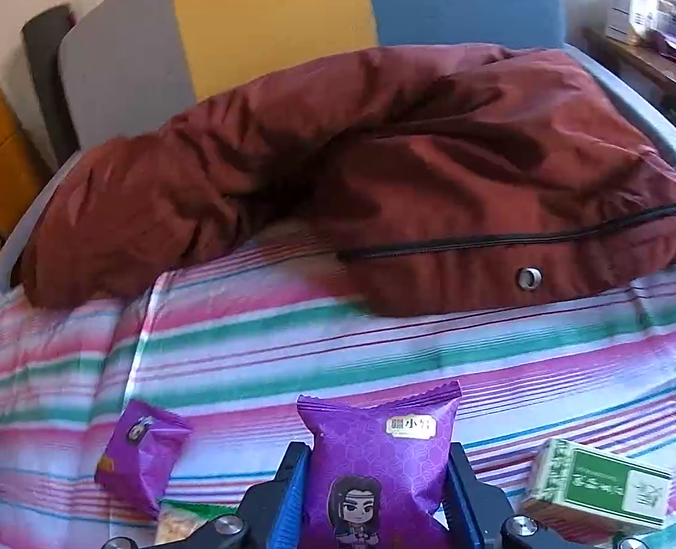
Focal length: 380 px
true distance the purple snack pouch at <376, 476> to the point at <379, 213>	0.164 m
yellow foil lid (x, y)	yellow foil lid not visible
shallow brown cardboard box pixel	no shallow brown cardboard box in view
